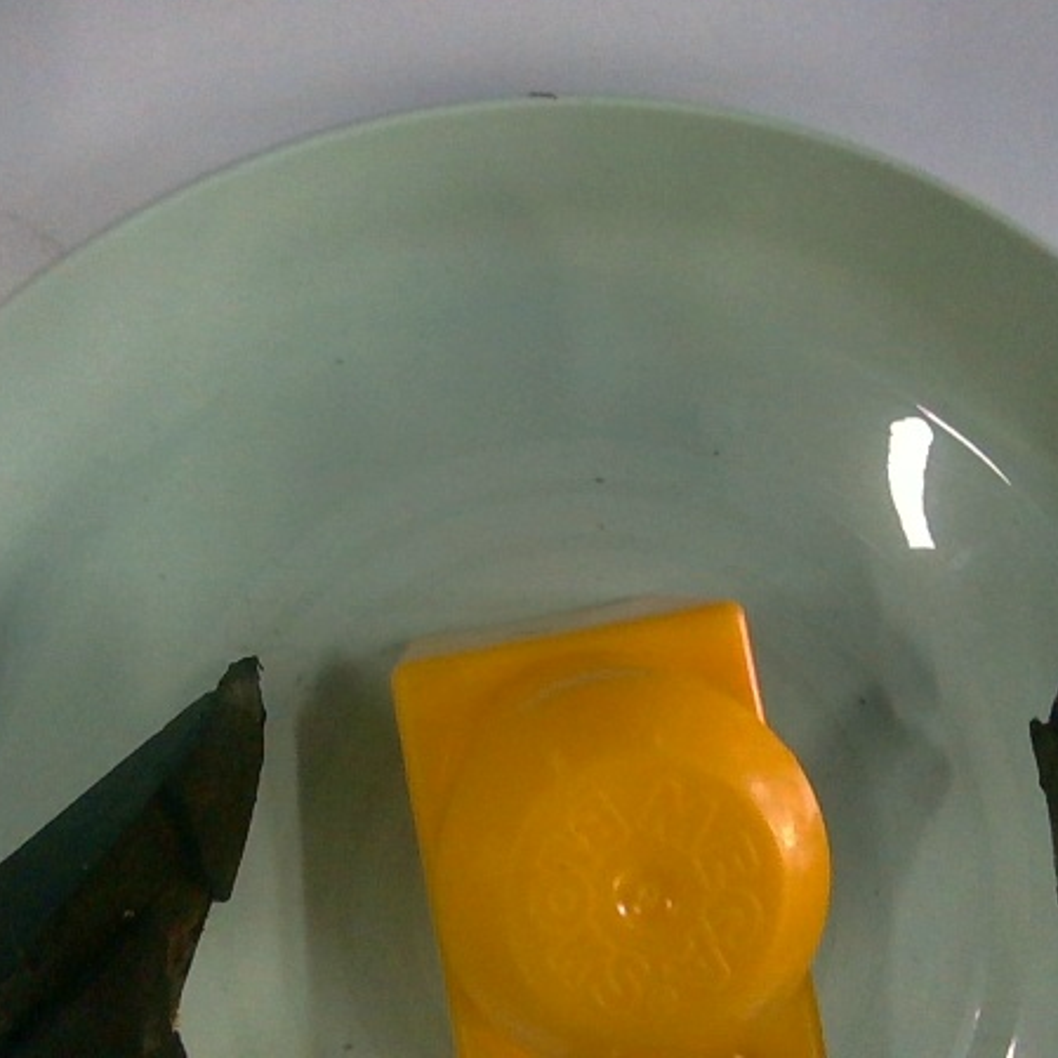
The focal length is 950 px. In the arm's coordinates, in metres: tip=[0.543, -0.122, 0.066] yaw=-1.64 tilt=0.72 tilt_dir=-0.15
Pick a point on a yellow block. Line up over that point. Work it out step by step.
Yellow block: at (613, 835)
Going straight down, the gripper lands at: (649, 727)
Error right in the image ≈ -0.006 m
Error up in the image ≈ -0.007 m
Image right, in the arm's axes = (cos(yaw), sin(yaw)) = (cos(-1.64), sin(-1.64)) = (-0.069, -0.998)
Image up, in the arm's axes = (-sin(yaw), cos(yaw)) = (0.998, -0.069)
Move = error right × image right + error up × image up = -0.006 × (-0.069, -0.998) + (-0.007) × (0.998, -0.069) = (-0.007, 0.006) m
Goal = tip + move = (0.543, -0.122) + (-0.007, 0.006) = (0.536, -0.116) m
Length of the move = √((-0.007)² + 0.006²) = 0.009 m
Lined up to begin with (within 0.02 m)? 0.009 < 0.02, so yes
